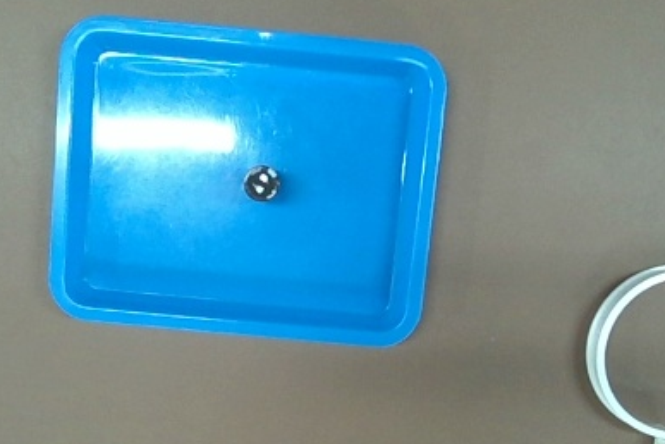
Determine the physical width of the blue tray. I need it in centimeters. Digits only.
33.5
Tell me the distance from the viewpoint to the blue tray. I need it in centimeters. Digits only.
61.0
